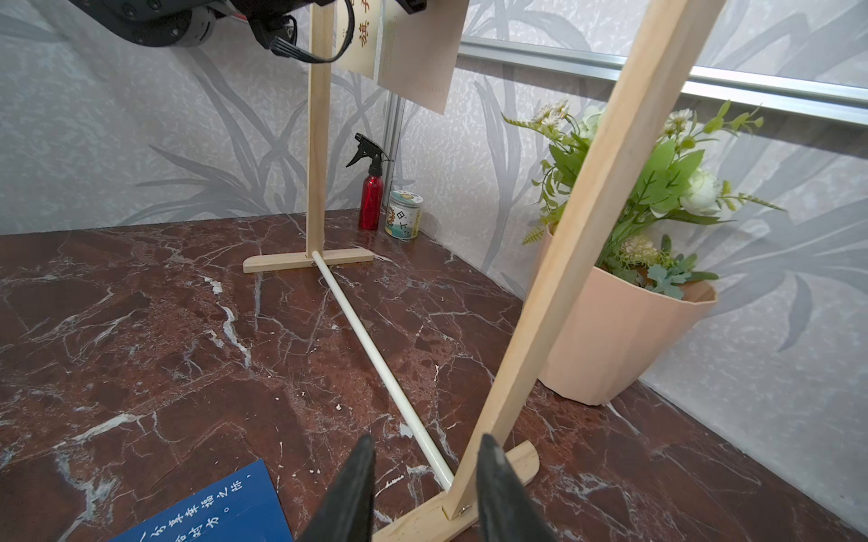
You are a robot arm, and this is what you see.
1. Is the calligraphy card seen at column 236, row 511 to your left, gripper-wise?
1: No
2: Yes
2
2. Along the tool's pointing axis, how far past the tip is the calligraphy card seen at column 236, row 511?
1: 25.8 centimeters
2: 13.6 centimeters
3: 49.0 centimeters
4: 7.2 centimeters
4
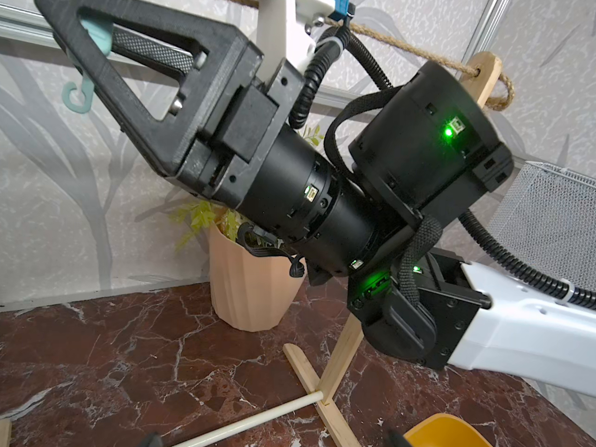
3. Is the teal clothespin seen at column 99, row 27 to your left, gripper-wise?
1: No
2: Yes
2
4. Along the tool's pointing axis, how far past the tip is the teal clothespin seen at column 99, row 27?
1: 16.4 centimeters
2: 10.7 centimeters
2
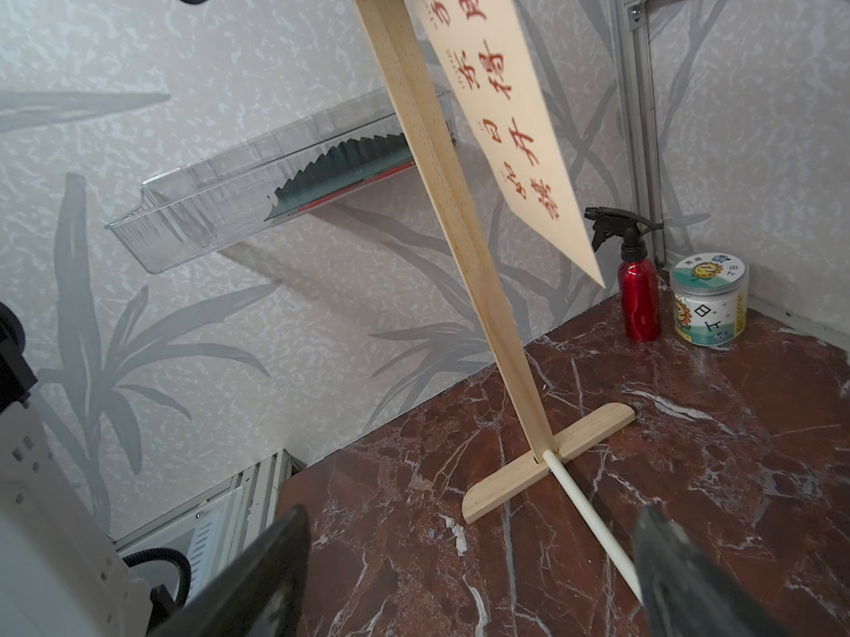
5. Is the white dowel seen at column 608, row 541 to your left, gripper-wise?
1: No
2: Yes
1
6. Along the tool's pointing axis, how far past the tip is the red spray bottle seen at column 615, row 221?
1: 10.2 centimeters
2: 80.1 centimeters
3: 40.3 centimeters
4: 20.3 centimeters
3
